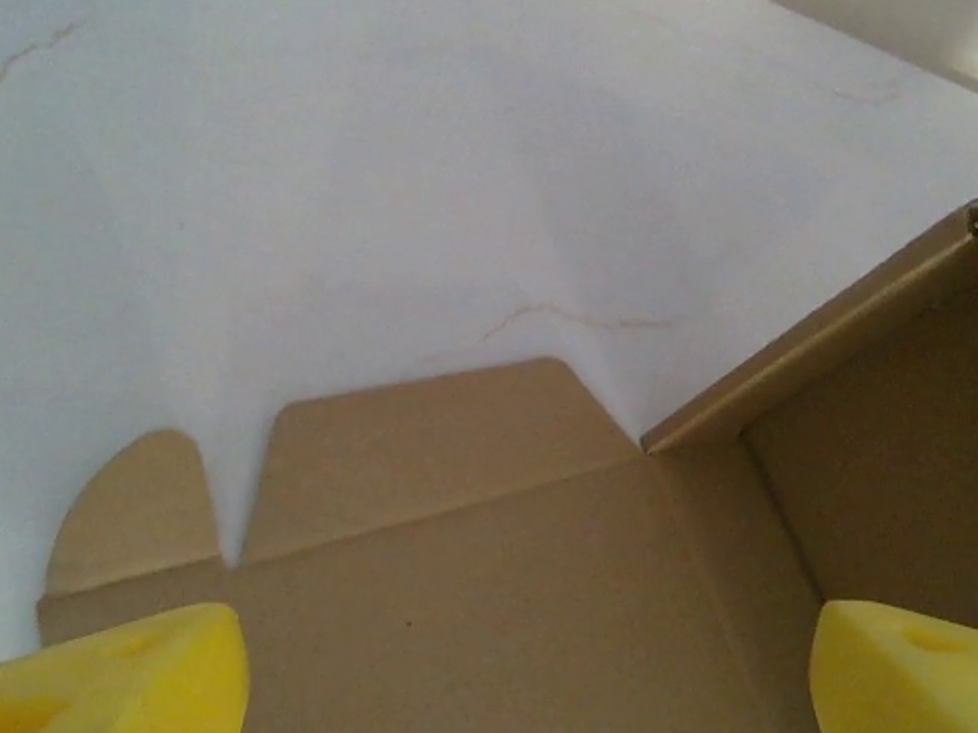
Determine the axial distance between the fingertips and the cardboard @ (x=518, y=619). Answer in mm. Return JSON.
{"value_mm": 129}

